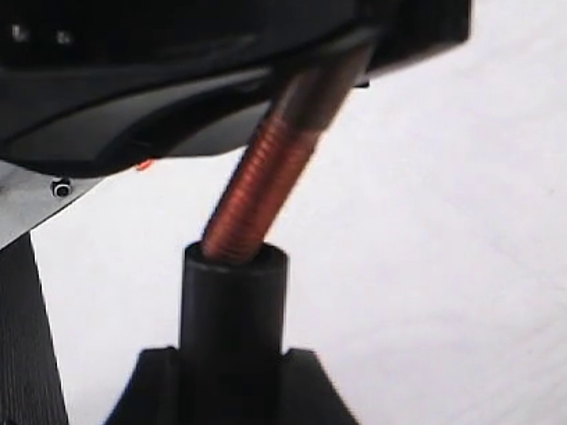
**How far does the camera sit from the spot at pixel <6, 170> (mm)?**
2196 mm

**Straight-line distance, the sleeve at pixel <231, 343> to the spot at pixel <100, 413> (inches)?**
15.8 in

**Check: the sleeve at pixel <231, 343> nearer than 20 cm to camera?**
yes

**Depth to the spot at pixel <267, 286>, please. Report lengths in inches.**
4.1 in

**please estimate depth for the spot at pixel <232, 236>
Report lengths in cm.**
10.3 cm

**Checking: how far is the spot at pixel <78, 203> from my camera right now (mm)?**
637 mm

